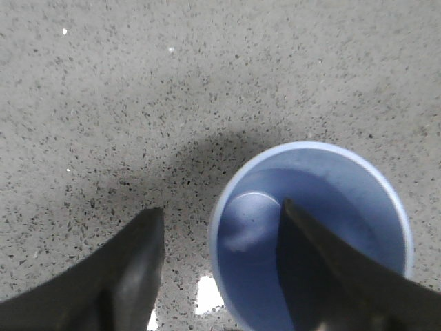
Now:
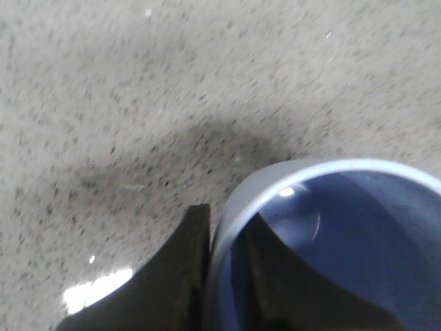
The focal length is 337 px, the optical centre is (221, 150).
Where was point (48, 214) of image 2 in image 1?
[91, 207]
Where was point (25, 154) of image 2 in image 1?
[73, 160]
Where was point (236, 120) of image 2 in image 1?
[244, 130]
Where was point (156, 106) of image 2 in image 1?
[179, 120]
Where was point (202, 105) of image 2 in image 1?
[216, 119]
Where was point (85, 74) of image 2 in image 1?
[122, 96]
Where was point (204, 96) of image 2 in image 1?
[218, 112]
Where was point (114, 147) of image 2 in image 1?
[144, 153]
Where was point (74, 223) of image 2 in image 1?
[112, 214]
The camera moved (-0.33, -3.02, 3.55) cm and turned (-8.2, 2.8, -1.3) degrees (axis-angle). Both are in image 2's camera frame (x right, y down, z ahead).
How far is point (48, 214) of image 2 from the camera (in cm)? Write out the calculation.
Match in image 1: (91, 207)
Lens distortion: small
Without the rotation = (91, 207) rotated by (8.2, -2.8, 1.3) degrees = (73, 156)
Shift in y = 156 - 214 = -58 px
Pixels from centre = 156 - 150 = 6 px
Depth = (focal length * move down - pixels from centre * move ahead) / shift = (337 * (-3.02) - 6 * 3.55) / (-58) = (-1017.74 - 21.3) / (-58) = -1039.04 / (-58) = 17.9 cm
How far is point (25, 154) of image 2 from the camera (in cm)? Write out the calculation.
Match in image 1: (73, 160)
Lens distortion: small
Without the rotation = (73, 160) rotated by (8.2, -2.8, 1.3) degrees = (52, 108)
Shift in y = 108 - 154 = -46 px
Pixels from centre = 108 - 150 = -42 px
Depth = (focal length * move down - pixels from centre * move ahead) / shift = (337 * (-3.02) - (-42) * 3.55) / (-46) = (-1017.74 - (-149.1)) / (-46) = -868.64 / (-46) = 18.9 cm
